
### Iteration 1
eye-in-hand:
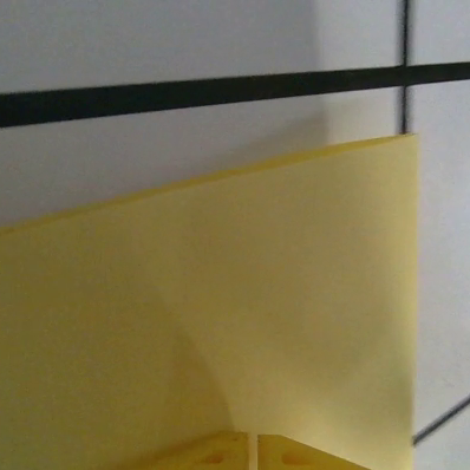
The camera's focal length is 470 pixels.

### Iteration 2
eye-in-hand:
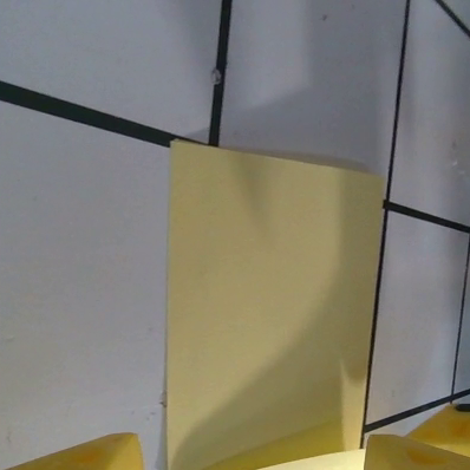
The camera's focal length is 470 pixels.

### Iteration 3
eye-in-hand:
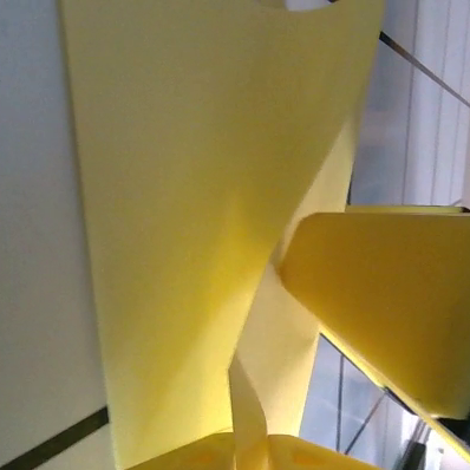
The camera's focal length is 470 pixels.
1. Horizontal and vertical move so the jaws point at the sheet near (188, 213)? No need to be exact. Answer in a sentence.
Centering the claw on the sheet near (188, 213) means moving it 14 millimetres left and 41 millimetres up.
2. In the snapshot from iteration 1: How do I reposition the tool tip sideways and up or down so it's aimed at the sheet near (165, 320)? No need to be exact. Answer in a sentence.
Before approaching the sheet near (165, 320), the arm must first move 14 millimetres left and 33 millimetres up.
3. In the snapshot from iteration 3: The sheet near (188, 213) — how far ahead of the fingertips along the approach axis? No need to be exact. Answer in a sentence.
The approach-axis offset between the TCP and the sheet near (188, 213) is 32 millimetres.
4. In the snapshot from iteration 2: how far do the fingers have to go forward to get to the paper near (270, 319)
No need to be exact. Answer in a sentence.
Measured along the approach axis, the fingertips are short of the paper near (270, 319) by 68 millimetres.
